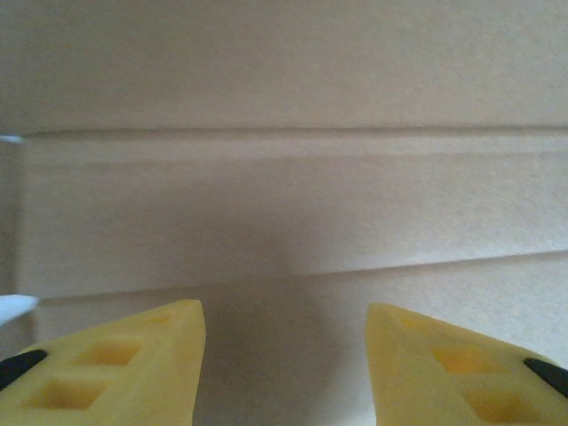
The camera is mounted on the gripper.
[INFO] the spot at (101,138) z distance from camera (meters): 0.11
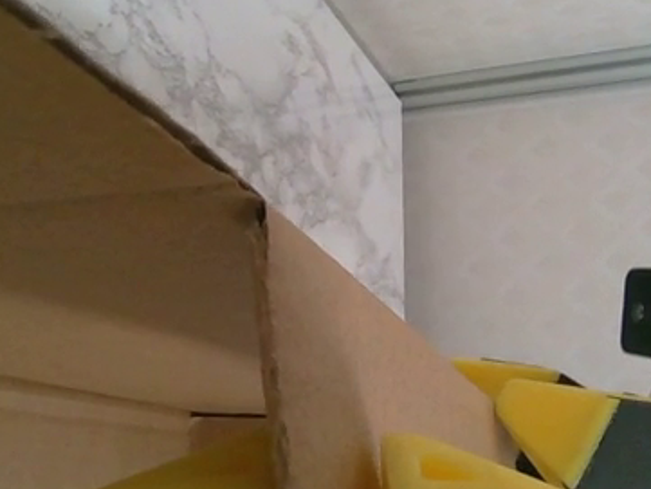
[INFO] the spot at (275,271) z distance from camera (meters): 0.07
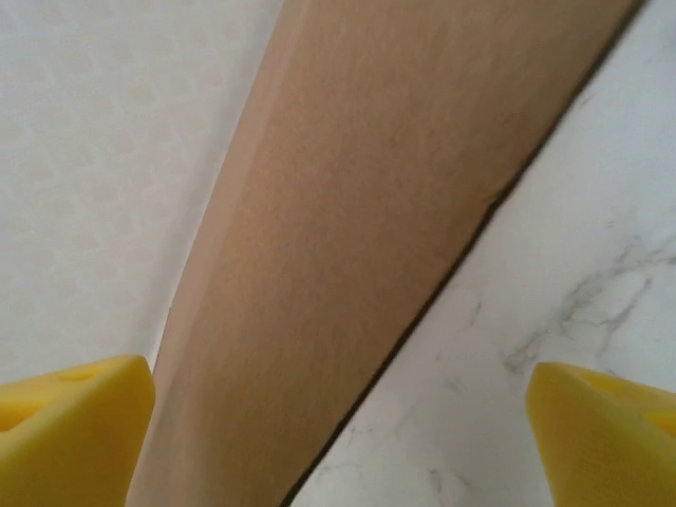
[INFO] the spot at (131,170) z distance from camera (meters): 0.51
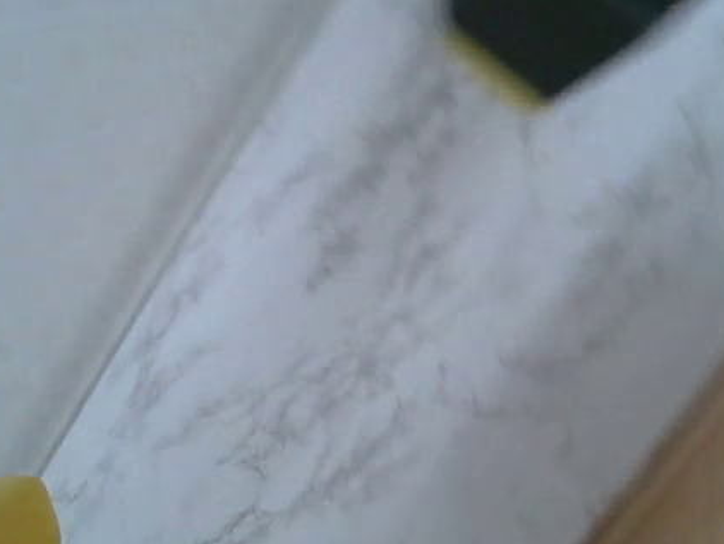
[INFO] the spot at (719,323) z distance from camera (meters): 0.36
